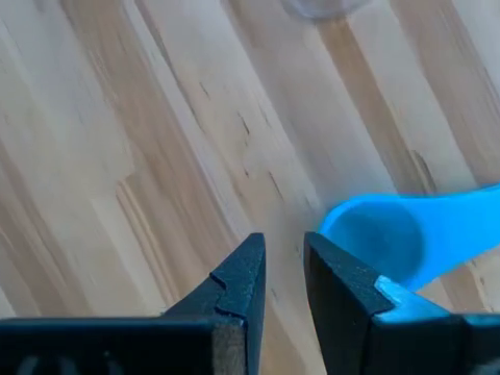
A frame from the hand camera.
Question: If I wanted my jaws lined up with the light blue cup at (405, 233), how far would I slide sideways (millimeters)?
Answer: 72 mm right.

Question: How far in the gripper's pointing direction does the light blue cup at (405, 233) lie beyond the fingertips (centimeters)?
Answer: That'd be 7.0 cm.

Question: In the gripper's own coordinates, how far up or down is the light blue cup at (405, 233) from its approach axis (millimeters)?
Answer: Move 33 mm down.

